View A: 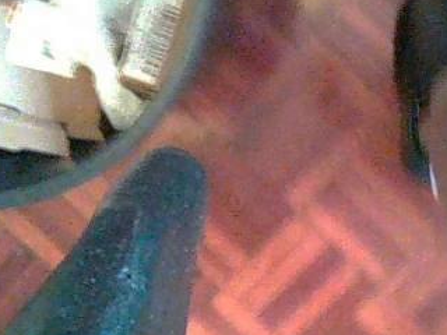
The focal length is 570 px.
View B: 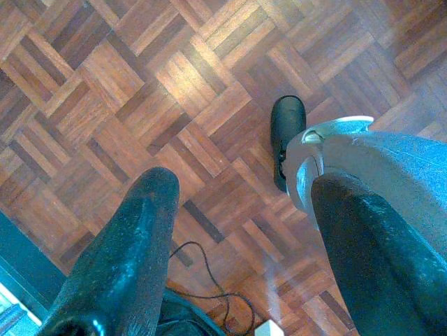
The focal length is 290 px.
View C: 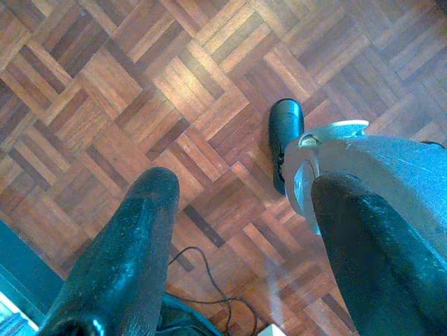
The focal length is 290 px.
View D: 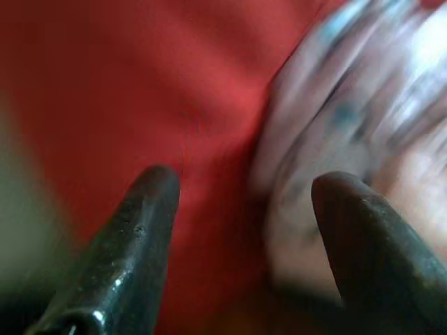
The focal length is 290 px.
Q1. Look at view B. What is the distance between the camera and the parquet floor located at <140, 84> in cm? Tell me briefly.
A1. About 63 cm.

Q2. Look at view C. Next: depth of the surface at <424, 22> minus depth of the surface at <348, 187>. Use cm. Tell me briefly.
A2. The gap is 48 cm.

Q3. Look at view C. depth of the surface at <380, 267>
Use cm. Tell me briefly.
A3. Depth: 6 cm.

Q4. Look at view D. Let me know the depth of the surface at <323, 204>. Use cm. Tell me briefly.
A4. Roughly 9 cm from the viewpoint.

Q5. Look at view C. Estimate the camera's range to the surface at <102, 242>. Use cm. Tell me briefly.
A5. About 6 cm.

